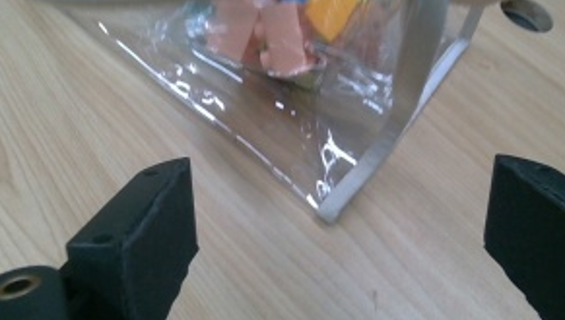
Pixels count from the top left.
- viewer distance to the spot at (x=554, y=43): 33.9 centimeters
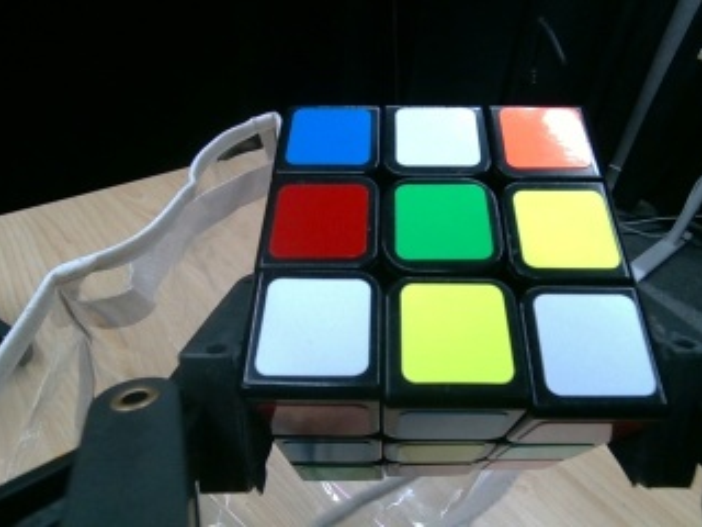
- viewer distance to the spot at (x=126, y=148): 113.3 centimeters
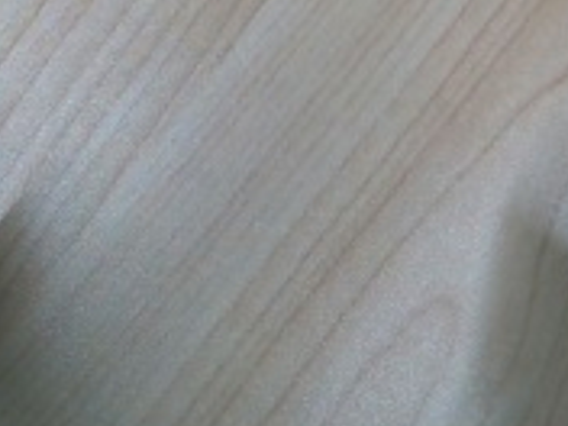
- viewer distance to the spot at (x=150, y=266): 9.8 centimeters
